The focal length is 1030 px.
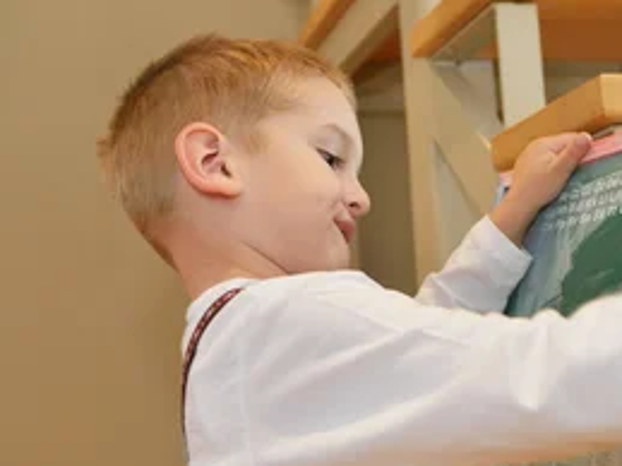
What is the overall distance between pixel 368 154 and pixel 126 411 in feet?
2.86

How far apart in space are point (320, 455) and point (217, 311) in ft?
0.54

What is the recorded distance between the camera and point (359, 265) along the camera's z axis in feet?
8.66

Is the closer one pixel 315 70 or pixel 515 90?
pixel 315 70

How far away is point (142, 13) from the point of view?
8.29 feet

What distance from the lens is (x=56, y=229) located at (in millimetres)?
2409

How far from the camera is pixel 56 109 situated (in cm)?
245

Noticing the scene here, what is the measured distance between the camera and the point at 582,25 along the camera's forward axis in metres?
1.32

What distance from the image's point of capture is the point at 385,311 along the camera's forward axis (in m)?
0.65

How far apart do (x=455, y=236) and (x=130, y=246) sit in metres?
1.23

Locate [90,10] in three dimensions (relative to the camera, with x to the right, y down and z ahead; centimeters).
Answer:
(-53, -54, 251)

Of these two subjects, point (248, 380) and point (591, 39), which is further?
point (591, 39)

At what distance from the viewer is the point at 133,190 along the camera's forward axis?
95cm

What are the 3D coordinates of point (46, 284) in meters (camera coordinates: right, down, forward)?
(-0.60, 0.12, 2.39)

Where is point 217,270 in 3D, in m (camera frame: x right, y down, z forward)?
(-0.08, 0.03, 0.87)

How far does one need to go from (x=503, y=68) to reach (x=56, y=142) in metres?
1.52

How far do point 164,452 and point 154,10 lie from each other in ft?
3.46

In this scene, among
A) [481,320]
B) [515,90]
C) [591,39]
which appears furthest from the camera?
[591,39]

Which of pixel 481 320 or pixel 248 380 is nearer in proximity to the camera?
pixel 481 320

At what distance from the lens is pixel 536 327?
57 centimetres

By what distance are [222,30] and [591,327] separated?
7.00ft

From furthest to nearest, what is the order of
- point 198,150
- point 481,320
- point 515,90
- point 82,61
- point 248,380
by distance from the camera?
point 82,61
point 515,90
point 198,150
point 248,380
point 481,320

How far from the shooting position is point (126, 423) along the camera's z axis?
237 centimetres
